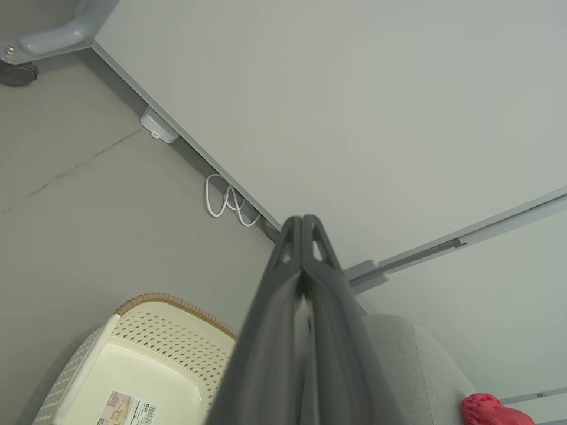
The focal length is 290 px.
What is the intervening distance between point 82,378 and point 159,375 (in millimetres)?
254

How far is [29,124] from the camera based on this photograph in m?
0.54

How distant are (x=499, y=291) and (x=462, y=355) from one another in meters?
0.43

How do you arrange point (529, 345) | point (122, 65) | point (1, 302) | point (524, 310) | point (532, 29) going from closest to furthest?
point (1, 302) → point (532, 29) → point (122, 65) → point (524, 310) → point (529, 345)

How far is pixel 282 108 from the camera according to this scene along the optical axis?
0.67 meters

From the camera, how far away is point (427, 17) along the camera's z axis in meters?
0.51

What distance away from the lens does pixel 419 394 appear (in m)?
0.52

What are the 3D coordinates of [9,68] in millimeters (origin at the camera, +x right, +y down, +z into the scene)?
(-481, -252, 512)

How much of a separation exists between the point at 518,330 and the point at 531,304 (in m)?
0.16

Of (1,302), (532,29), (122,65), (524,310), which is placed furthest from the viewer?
(524,310)

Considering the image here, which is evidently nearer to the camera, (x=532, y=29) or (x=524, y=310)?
(x=532, y=29)

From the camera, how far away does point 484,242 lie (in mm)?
804

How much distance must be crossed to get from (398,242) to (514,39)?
1.891 feet

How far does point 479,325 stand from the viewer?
1.03 metres

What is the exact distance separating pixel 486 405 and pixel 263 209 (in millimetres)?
684

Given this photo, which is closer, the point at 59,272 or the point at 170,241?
the point at 59,272

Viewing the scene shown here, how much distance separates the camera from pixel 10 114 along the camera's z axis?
526 millimetres

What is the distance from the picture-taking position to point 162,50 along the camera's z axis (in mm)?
634

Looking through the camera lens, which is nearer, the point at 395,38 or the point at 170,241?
the point at 395,38

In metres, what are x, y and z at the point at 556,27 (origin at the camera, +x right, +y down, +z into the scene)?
(0.519, -0.354, 0.469)

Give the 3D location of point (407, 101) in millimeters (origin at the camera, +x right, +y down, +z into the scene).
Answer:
(275, -247, 608)

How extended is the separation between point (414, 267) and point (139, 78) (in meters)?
0.94

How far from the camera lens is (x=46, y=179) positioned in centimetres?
52.8
